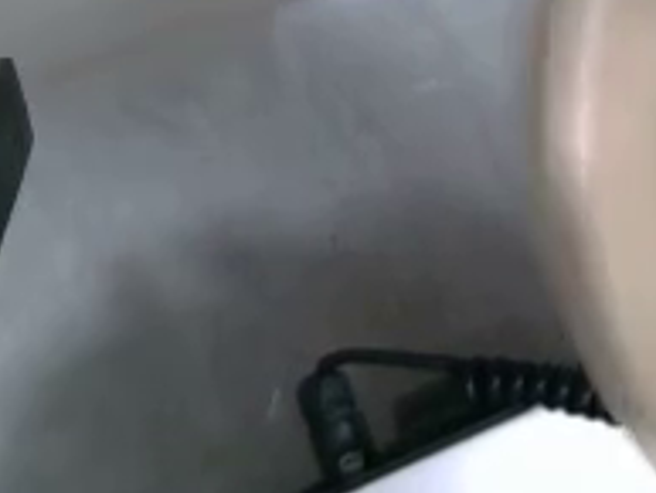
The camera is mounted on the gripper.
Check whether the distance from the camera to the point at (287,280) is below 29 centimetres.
Nope

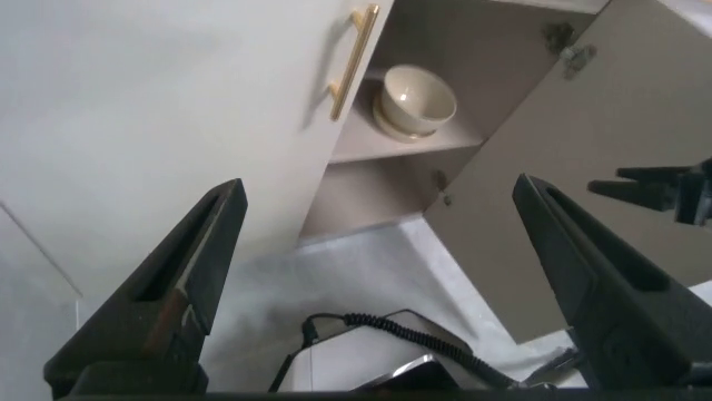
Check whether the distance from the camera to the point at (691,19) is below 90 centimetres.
Yep

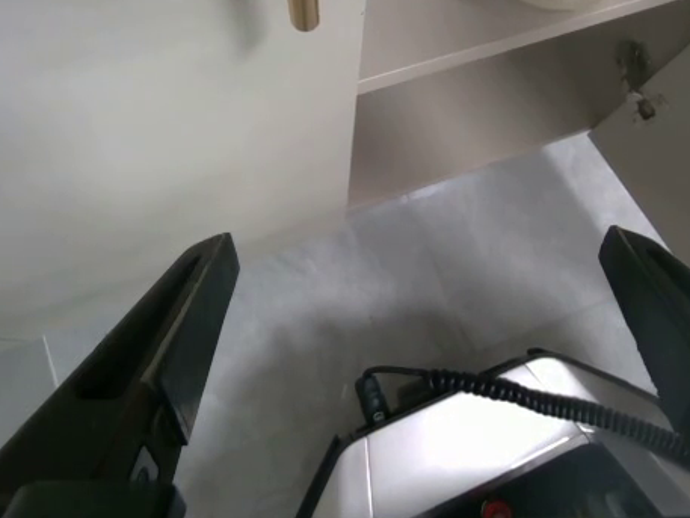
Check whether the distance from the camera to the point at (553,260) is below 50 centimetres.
Nope

